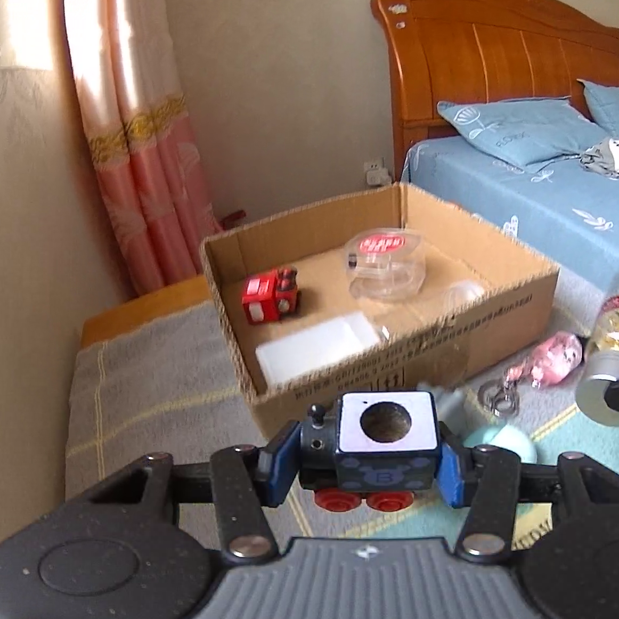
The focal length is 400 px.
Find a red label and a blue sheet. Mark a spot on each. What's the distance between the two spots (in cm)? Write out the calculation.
Red label: at (375, 243), depth ≈ 37.5 cm
Blue sheet: at (594, 224), depth ≈ 75.6 cm
Gap in the image plane ≈ 52.5 cm
Depth gap = 75.6 - 37.5 = 38.1 cm
Straight-line distance = √(gap in the image plane² + depth gap²) = √(52.5² + 38.1²) = 64.9 cm
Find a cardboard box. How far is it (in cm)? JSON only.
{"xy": [438, 346], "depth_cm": 26.1}
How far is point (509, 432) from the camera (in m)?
0.249
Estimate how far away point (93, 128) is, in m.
0.476
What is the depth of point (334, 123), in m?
1.306
